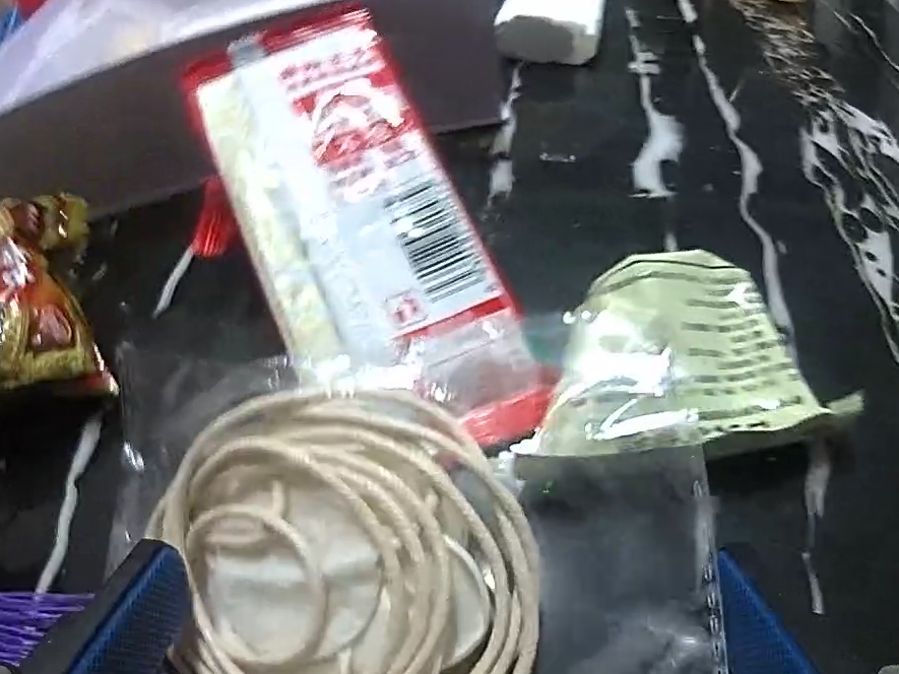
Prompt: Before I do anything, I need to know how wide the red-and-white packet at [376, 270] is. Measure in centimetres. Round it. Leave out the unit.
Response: 5

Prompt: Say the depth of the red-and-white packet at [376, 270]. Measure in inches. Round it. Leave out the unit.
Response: 6

